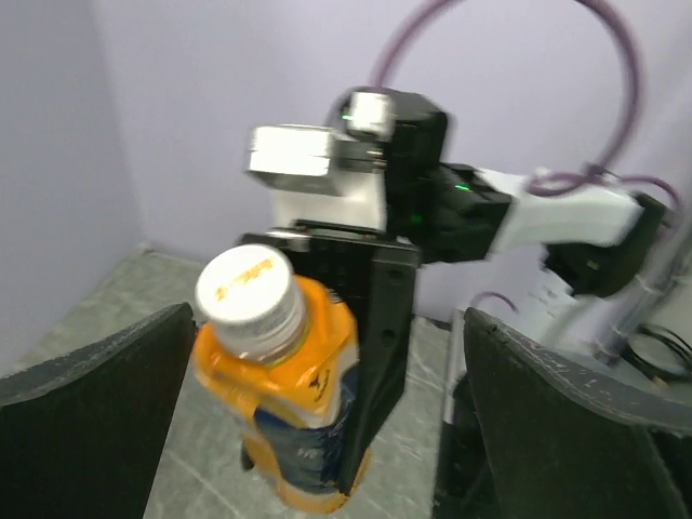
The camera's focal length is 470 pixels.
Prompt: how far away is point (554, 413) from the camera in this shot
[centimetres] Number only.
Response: 8.3

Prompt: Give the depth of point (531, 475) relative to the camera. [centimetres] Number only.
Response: 9.4

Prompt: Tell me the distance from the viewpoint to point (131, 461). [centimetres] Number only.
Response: 10.7

